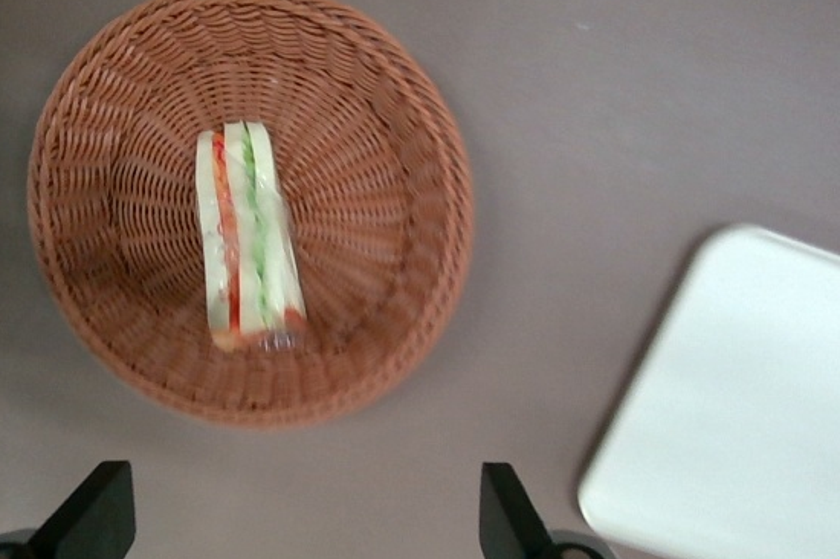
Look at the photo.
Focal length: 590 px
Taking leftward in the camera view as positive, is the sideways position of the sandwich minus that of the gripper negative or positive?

Positive.

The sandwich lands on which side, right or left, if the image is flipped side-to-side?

Right.

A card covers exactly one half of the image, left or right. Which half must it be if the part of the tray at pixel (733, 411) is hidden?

Right.

